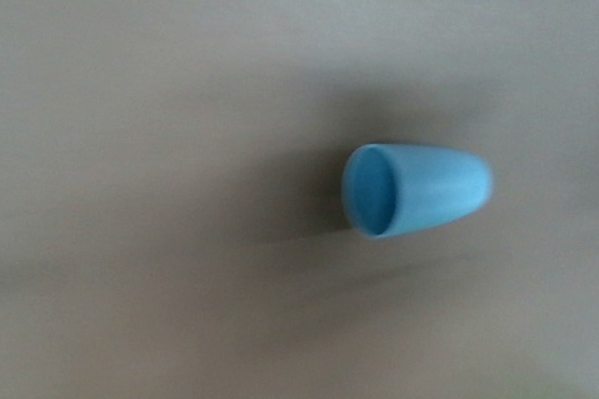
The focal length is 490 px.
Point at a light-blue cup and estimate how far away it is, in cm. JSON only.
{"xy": [400, 189], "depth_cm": 35.2}
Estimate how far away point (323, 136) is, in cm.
40.0
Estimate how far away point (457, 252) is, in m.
0.483
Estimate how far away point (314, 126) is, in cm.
39.5
